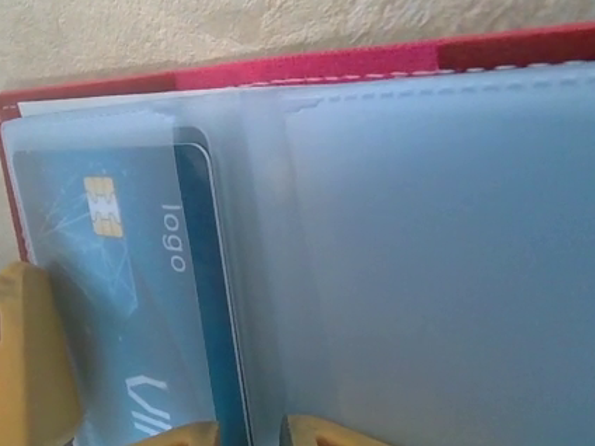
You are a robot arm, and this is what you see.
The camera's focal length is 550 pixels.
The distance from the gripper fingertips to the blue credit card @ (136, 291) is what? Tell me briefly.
Around 3 cm, I'd say.
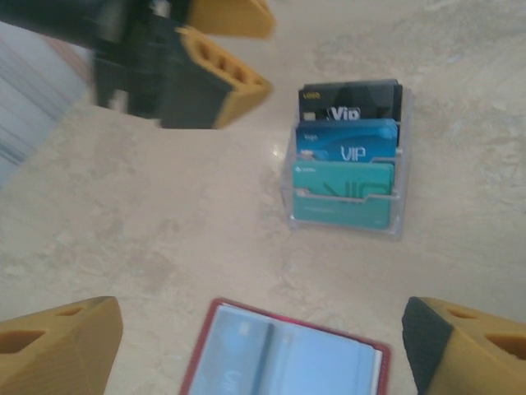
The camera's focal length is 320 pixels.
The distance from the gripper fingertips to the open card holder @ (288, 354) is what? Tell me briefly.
Around 19 cm, I'd say.
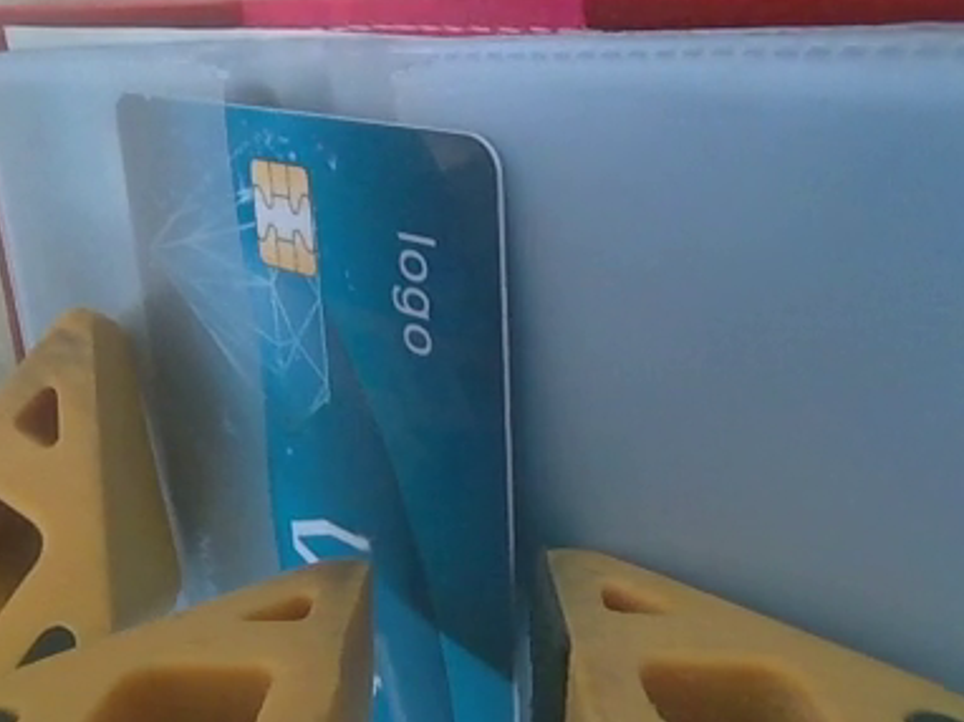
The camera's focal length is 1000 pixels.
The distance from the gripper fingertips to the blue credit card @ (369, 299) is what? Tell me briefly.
Around 3 cm, I'd say.
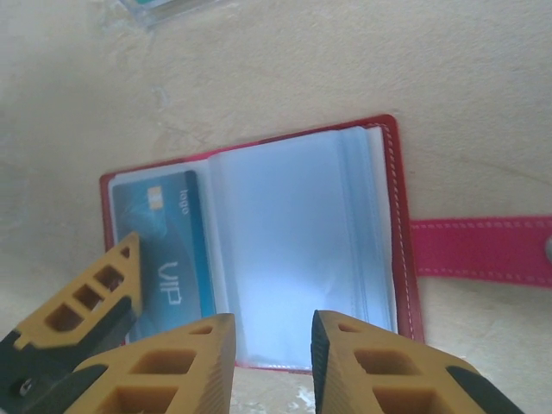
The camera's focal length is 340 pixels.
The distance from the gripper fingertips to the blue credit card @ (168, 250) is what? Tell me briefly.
Around 9 cm, I'd say.
